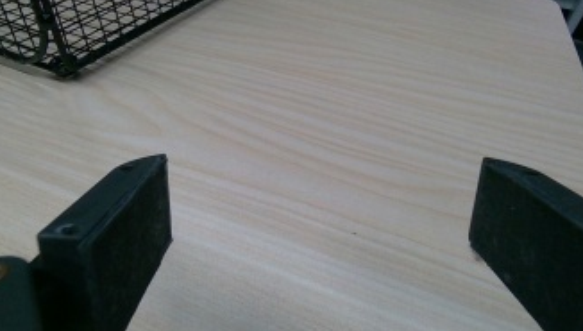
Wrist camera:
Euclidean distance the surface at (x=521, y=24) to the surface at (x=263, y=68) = 23.8 centimeters
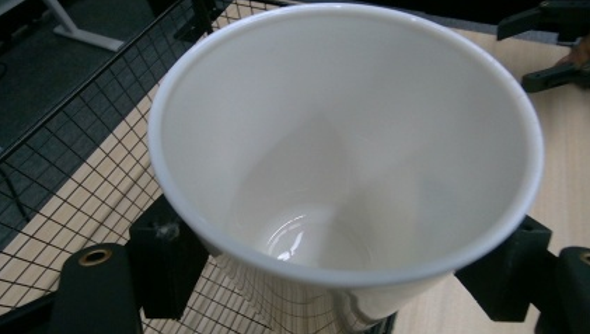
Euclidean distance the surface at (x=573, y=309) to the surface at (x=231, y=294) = 24.8 centimeters
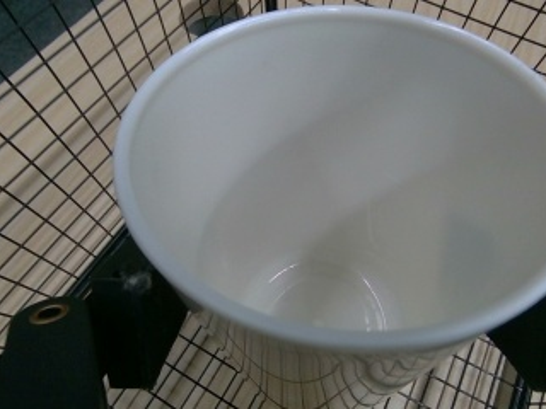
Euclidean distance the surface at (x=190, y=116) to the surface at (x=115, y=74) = 22.7 centimeters
